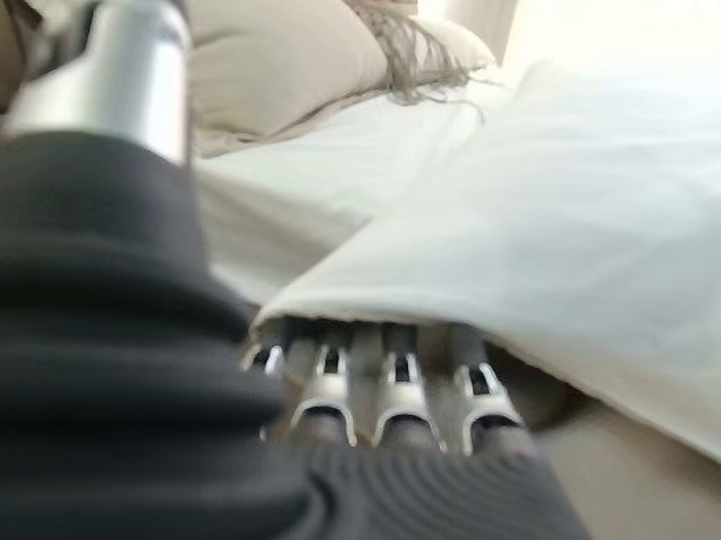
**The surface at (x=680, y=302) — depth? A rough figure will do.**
I'd estimate 0.17 meters.

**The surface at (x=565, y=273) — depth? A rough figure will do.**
I'd estimate 0.17 meters.

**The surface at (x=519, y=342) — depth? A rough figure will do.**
I'd estimate 0.16 meters.

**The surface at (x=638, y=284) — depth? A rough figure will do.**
I'd estimate 0.17 meters.

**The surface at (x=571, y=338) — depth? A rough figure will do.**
I'd estimate 0.16 meters.

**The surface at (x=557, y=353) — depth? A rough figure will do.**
I'd estimate 0.17 meters.

